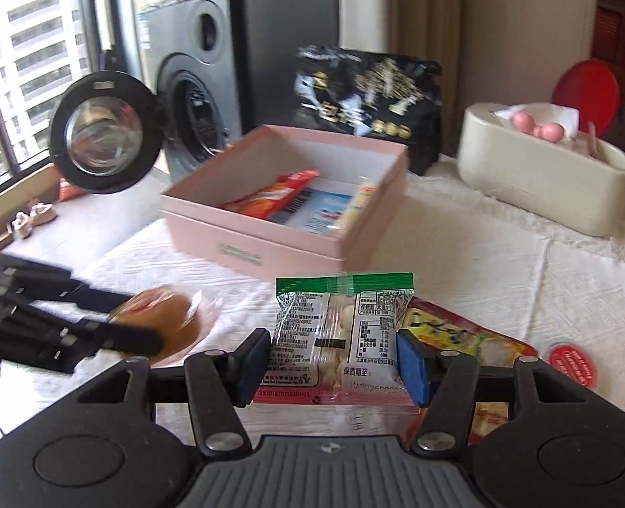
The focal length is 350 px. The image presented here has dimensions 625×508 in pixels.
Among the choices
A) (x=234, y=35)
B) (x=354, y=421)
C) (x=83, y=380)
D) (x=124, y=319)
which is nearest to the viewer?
(x=124, y=319)

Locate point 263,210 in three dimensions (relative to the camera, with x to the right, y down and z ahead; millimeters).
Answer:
(-50, -44, 364)

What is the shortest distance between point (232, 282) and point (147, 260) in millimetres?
111

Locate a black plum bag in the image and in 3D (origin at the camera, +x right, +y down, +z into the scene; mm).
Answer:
(367, 104), at (77, -215, 481)

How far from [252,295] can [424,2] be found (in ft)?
1.942

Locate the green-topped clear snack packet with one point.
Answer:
[340,330]

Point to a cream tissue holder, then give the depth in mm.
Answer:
(542, 186), 365 mm

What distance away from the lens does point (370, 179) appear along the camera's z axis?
17.03 inches

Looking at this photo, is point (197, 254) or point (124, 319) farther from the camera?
point (197, 254)

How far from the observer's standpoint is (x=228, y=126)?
968mm

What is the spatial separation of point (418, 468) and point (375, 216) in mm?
291

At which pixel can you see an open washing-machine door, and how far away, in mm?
(102, 132), 1151 mm

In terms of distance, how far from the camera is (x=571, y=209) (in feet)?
1.156

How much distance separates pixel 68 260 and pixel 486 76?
1.604 metres

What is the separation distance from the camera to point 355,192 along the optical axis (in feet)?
1.411

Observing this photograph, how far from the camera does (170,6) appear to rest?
0.851 meters

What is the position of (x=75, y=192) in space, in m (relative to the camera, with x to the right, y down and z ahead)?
(-1.284, -0.324, 1.617)

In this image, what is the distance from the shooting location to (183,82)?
3.531 feet

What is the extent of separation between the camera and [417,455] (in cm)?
5.3

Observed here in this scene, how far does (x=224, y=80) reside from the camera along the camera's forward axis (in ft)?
2.843
